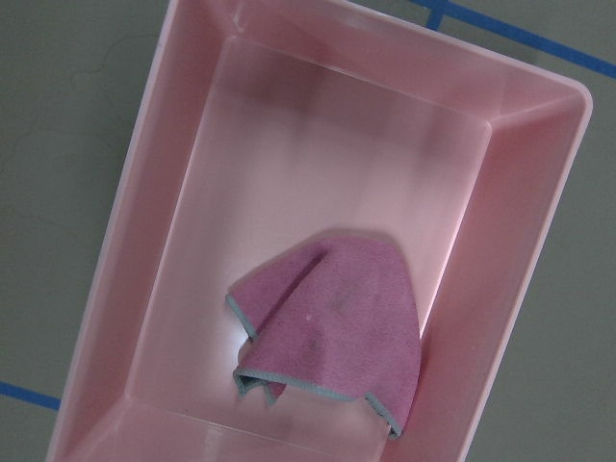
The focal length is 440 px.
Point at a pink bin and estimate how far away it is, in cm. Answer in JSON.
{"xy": [520, 250], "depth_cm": 27.6}
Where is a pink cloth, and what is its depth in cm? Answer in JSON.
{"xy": [337, 318], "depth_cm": 33.2}
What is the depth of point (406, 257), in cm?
36.3
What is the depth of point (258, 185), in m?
0.351
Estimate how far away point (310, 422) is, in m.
0.374
